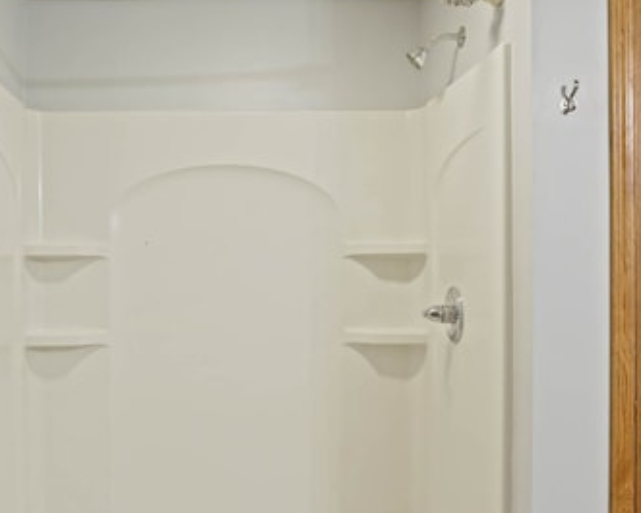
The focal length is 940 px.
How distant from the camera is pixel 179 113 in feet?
11.8

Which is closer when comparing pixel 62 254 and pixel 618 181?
pixel 618 181

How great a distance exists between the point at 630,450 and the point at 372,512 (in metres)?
1.44

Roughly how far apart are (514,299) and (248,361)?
135cm

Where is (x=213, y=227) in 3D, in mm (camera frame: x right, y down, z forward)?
(-412, -111, 3631)

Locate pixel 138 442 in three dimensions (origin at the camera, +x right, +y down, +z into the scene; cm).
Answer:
(-70, 71, 355)

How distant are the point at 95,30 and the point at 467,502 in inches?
87.3

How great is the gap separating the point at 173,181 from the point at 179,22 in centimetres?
61

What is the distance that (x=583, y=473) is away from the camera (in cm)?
239

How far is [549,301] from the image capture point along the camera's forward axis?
2.41m

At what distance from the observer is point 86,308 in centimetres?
356

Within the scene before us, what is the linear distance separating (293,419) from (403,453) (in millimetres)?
447

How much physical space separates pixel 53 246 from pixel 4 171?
1.35ft

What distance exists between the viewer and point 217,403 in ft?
11.8

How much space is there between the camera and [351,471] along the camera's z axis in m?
3.61

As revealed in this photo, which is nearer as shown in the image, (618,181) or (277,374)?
(618,181)

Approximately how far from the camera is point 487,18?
279 centimetres

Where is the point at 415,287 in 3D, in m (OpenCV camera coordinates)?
(0.36, 0.12, 3.66)

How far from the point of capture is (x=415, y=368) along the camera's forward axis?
362cm

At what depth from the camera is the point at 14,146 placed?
330 cm
